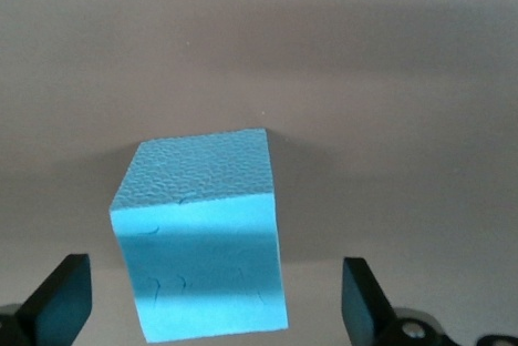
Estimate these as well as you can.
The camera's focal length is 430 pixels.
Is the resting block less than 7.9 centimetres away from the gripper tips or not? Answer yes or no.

yes

